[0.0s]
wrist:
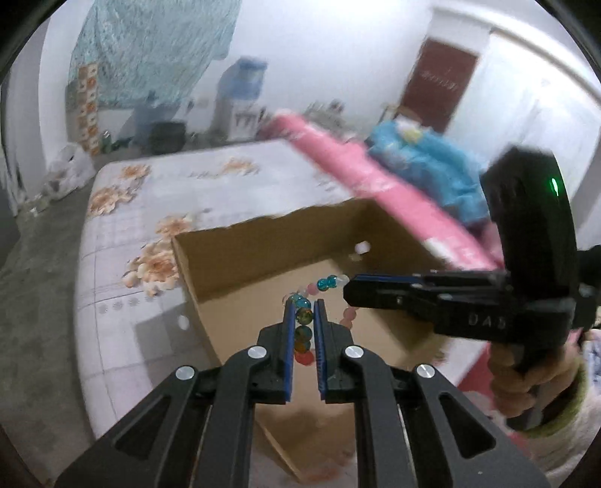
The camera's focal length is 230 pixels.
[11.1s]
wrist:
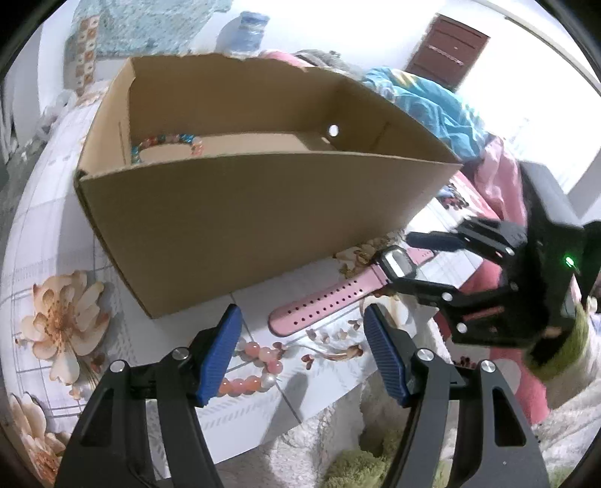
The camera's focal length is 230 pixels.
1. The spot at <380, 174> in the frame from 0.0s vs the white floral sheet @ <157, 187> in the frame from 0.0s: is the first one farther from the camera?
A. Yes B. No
A
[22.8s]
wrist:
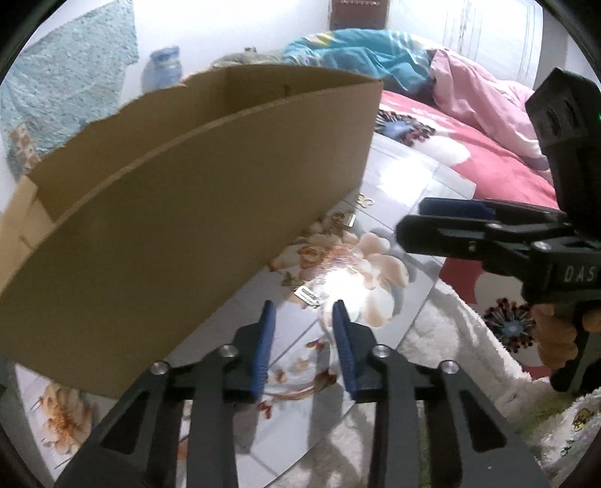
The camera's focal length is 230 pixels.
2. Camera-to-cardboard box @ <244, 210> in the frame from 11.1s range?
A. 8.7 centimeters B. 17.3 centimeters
A
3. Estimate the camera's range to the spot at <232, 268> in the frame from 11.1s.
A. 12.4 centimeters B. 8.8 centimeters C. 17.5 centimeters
A
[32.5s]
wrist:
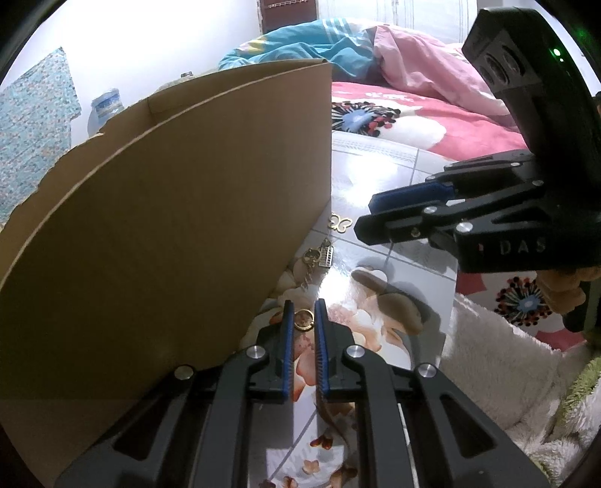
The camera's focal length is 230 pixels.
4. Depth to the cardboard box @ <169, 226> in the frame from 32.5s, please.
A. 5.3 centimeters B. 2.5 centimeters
A
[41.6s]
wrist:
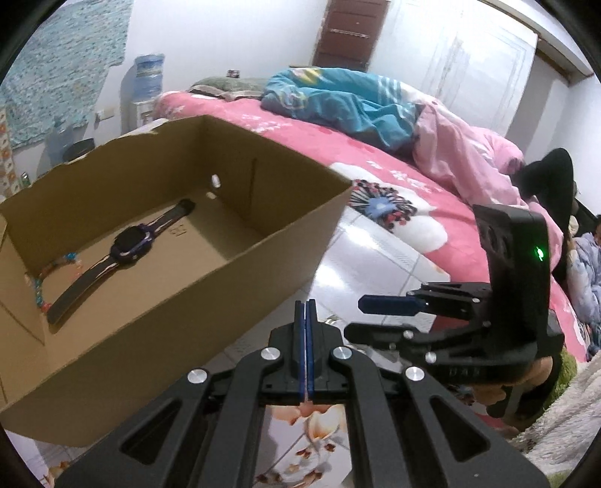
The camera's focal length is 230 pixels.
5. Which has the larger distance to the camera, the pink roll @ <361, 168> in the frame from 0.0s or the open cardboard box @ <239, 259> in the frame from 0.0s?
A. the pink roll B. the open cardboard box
A
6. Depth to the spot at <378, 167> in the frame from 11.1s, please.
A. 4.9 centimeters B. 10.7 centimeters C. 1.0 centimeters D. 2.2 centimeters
B
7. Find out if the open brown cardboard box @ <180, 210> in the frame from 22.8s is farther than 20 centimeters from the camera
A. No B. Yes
A
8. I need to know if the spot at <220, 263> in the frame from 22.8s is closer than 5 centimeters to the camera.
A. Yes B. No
B
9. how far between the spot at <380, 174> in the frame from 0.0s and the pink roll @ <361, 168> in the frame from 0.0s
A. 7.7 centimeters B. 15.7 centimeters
A
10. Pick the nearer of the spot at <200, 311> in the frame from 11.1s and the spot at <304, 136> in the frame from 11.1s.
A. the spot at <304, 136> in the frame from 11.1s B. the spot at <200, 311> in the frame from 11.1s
B
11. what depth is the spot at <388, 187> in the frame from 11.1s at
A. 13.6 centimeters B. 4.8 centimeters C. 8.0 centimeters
A
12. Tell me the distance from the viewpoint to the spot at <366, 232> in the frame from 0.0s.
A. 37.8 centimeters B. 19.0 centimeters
A
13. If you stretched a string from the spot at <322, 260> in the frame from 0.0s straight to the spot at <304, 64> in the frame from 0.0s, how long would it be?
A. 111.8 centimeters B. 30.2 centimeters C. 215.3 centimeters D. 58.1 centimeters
C
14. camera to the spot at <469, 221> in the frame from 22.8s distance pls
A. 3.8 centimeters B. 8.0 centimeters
B
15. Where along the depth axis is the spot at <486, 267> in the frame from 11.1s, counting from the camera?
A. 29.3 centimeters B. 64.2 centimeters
A
